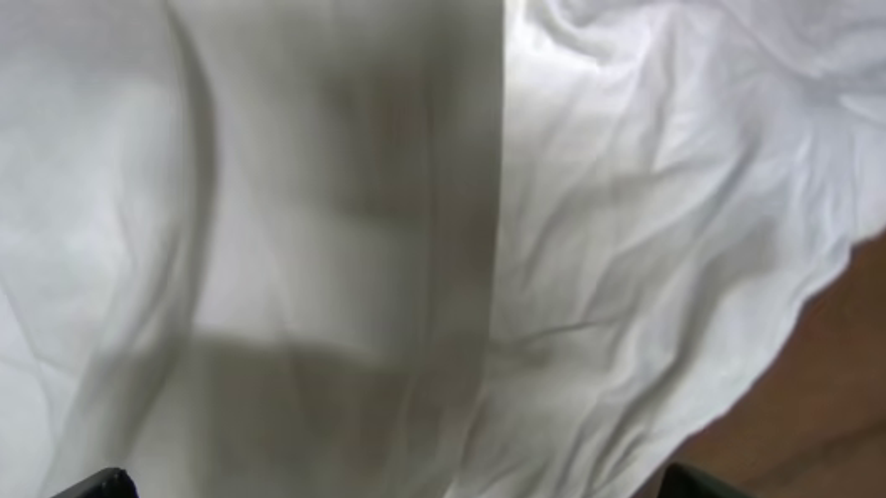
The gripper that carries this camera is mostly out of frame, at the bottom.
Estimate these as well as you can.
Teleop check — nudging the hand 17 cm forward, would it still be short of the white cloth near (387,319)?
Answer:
No.
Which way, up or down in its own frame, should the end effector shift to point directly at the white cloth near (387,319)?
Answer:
Down.
